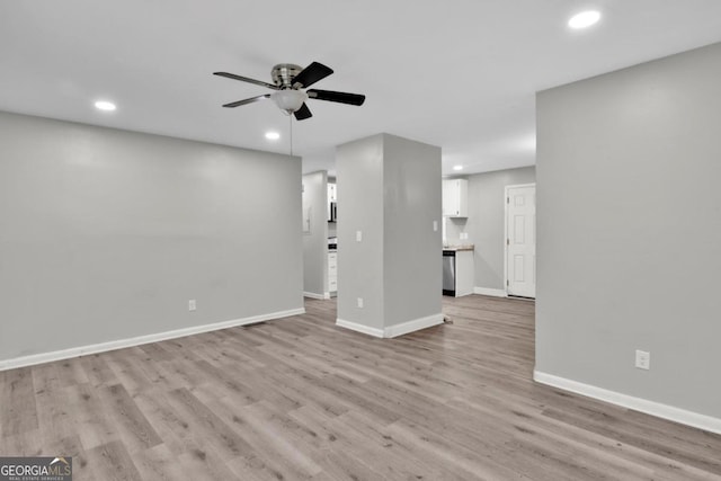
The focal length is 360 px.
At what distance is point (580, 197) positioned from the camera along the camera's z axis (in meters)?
2.85

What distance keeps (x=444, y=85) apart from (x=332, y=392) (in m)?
2.65

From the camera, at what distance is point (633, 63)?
2566mm

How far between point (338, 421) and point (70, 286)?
10.8 feet

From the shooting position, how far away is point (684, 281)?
2.42 m

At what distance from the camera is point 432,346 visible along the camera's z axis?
407 centimetres

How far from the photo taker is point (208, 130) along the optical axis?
4176 millimetres

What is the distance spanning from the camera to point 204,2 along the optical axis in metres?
1.90

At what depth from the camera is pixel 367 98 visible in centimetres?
323

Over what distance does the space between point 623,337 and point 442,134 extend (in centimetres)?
283

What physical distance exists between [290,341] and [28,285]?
2.67 m

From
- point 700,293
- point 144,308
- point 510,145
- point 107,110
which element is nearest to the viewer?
point 700,293

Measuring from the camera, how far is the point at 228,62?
2549mm

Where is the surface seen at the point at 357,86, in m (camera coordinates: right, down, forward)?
(-0.02, -1.27, 2.97)

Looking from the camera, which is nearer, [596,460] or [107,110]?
[596,460]

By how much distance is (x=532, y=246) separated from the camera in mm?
6648

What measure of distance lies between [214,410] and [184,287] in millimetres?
2367

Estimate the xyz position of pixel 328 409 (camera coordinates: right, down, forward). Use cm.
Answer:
(-23, 123, 262)

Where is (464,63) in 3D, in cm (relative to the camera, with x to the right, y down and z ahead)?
(75, -126, 258)

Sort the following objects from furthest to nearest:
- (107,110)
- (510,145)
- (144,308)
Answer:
(510,145) > (144,308) > (107,110)

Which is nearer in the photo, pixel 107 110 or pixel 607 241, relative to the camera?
pixel 607 241

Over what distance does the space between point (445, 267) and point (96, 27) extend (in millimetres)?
6345

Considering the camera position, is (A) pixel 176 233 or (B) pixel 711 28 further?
(A) pixel 176 233
